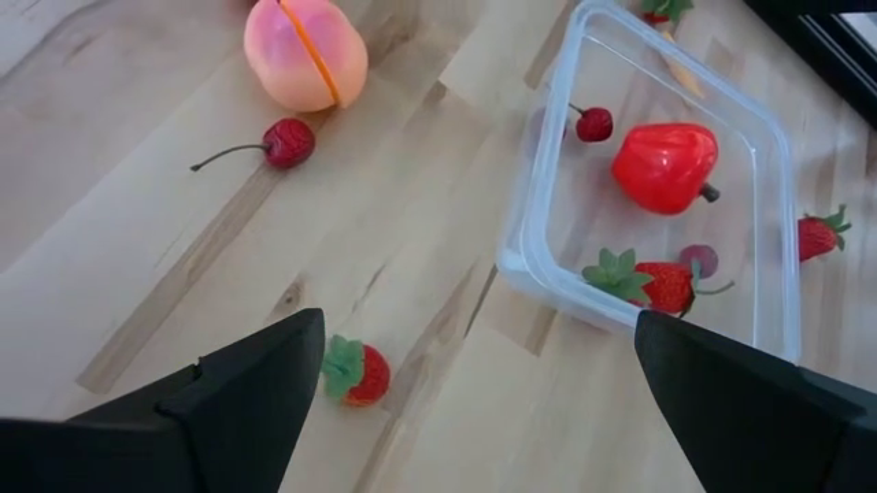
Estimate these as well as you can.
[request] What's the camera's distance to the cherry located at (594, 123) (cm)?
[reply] approximately 28.1 cm
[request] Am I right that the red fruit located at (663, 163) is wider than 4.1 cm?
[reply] yes
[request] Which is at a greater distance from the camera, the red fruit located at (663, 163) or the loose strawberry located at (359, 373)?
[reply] the red fruit
